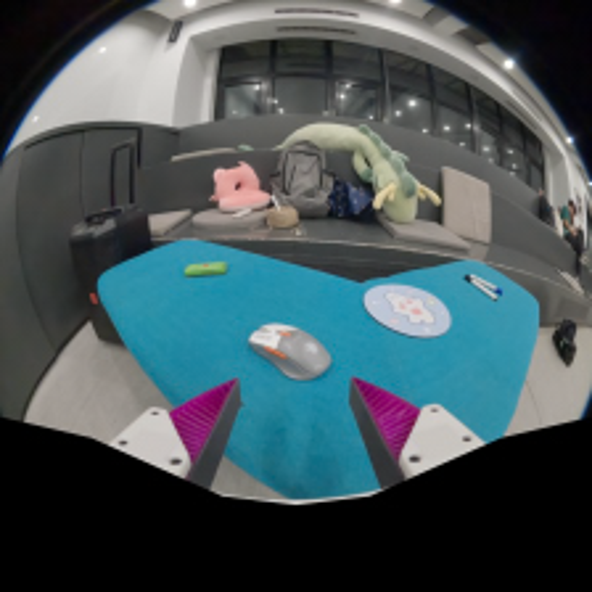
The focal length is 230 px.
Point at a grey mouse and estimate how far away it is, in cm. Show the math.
Position in the image: (294, 352)
Opposite edges: (278, 365), (302, 334)
Apparent size = sqrt((302 - 278)^2 + (365 - 334)^2) = 39 px
Real size ≈ 5.5 cm
Depth = focal length * real size / apparent size = 230 * 5.5 / 39 = 32.4 cm
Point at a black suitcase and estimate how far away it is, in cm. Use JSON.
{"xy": [107, 239], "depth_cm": 58.9}
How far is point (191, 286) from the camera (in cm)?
51.7
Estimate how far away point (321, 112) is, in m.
2.106
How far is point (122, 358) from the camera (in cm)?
79.9
